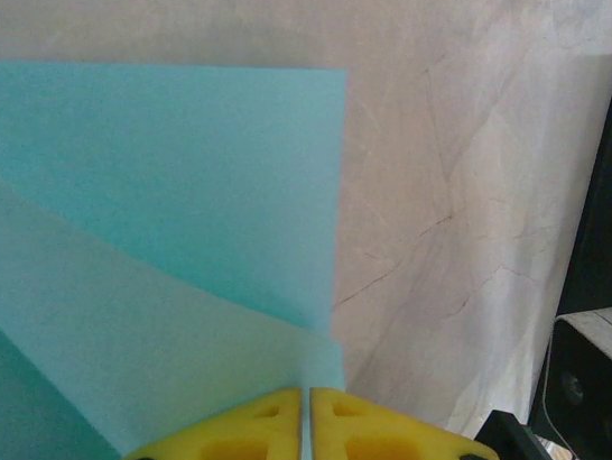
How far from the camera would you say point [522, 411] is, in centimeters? Approximately 37.9 cm
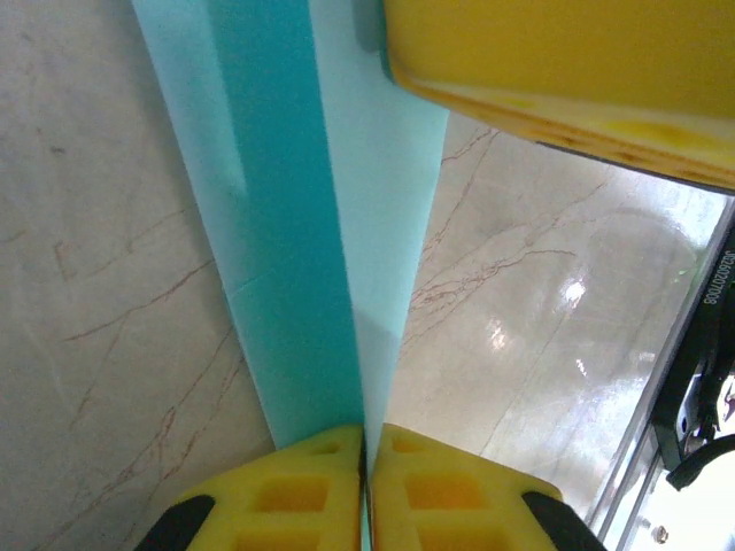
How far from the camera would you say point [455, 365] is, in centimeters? Approximately 11.4 cm
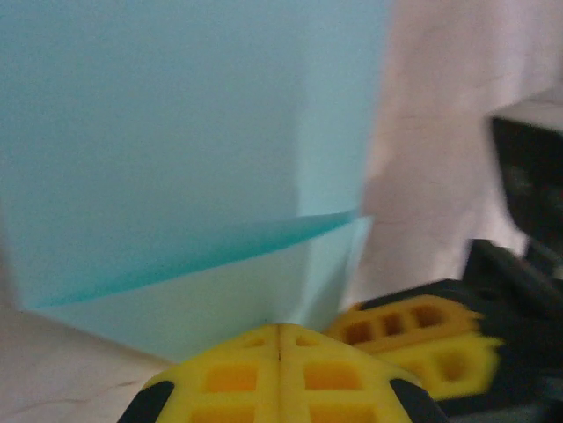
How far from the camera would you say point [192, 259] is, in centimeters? Approximately 8.1 cm
